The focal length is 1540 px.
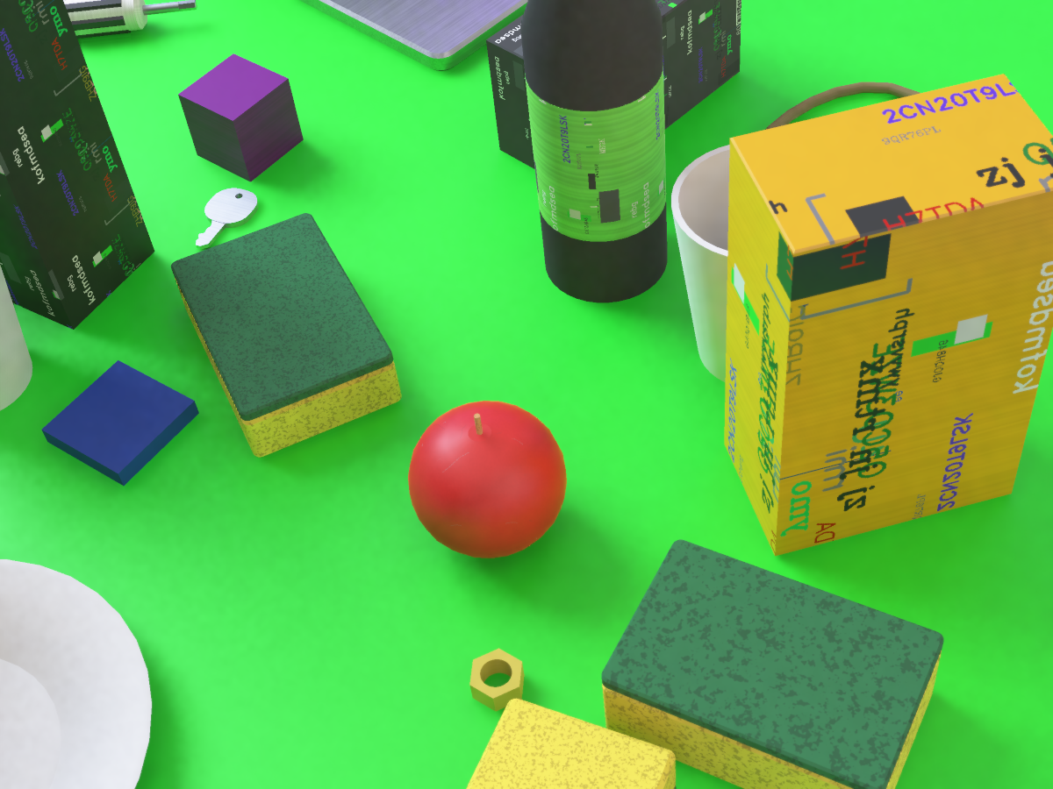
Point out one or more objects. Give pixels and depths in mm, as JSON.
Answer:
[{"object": "screwdriver", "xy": [117, 15], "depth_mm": 900}, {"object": "tile", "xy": [120, 422], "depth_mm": 698}]

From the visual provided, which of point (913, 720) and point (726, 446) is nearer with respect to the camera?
point (913, 720)

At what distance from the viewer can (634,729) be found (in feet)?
1.87

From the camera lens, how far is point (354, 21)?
89.1 cm

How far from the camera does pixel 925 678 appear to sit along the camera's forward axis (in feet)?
1.78

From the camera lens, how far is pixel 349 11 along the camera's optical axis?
0.89 m

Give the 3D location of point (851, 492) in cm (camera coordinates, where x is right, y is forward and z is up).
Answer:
(12.9, 60.9, -3.9)

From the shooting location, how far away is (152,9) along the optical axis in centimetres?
90.7

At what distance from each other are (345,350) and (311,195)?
151 mm

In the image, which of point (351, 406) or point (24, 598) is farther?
point (351, 406)

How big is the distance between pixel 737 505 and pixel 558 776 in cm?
15.9

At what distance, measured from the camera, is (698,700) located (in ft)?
1.79

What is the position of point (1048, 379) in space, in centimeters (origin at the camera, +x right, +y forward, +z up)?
(23.0, 68.0, 0.7)

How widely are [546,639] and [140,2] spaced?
49.8cm

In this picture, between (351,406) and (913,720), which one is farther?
(351,406)

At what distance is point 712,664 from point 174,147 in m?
0.45

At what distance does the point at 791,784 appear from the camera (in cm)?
54.2

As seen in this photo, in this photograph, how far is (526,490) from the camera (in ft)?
1.98
